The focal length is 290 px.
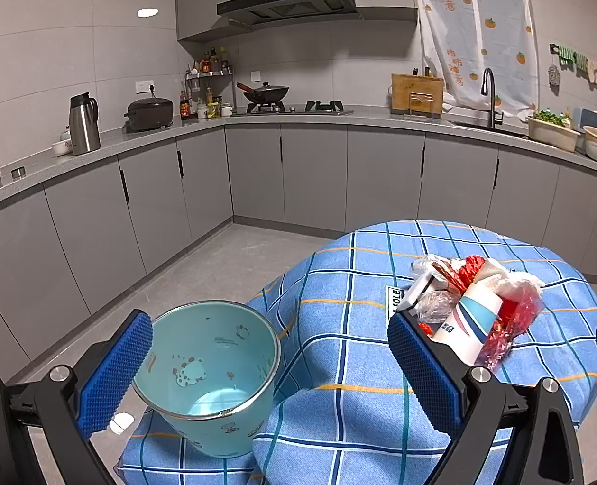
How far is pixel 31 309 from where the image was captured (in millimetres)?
780

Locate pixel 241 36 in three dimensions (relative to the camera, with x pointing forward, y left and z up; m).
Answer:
(1.949, 0.432, 1.702)

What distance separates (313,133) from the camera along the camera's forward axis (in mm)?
1596

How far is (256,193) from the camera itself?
1.93 m

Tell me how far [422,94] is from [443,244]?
1.50 metres

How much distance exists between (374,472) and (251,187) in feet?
6.06

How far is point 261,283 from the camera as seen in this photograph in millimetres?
1521

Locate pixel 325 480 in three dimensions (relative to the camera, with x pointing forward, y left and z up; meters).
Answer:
(0.243, -0.038, -0.261)

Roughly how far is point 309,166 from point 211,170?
2.041ft

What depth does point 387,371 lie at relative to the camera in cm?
31.6

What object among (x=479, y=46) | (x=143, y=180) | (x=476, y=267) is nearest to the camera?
(x=476, y=267)

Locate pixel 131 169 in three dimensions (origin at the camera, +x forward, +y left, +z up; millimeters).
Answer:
(1187, 782, 340)

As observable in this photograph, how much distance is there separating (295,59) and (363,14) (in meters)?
0.66

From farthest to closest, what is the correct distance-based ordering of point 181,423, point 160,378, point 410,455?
point 160,378, point 181,423, point 410,455

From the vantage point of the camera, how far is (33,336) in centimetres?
79.2

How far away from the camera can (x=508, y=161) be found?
1227 millimetres

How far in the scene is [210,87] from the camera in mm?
2166

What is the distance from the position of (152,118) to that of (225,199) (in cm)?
74.9

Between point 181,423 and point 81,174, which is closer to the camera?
point 181,423

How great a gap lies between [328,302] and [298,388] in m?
0.14

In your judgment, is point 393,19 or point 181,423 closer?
point 181,423

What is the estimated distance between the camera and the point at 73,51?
106.3 centimetres

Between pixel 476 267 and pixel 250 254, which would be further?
pixel 250 254
